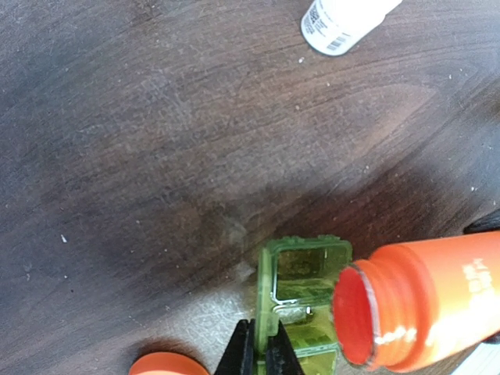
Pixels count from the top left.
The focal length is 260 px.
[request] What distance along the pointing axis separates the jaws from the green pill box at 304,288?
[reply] 1.3 centimeters
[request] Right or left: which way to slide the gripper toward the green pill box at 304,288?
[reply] Right
